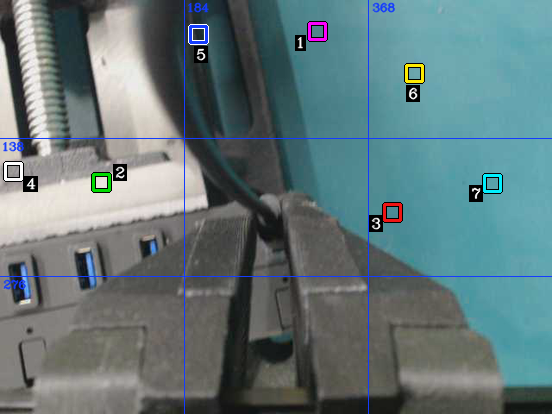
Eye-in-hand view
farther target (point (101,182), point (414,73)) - point (414,73)
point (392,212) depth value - 24.1 centimetres
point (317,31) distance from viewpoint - 24.8 centimetres
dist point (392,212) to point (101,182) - 12.3 centimetres
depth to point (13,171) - 18.8 centimetres
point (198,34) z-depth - 24.0 centimetres
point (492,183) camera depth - 24.5 centimetres
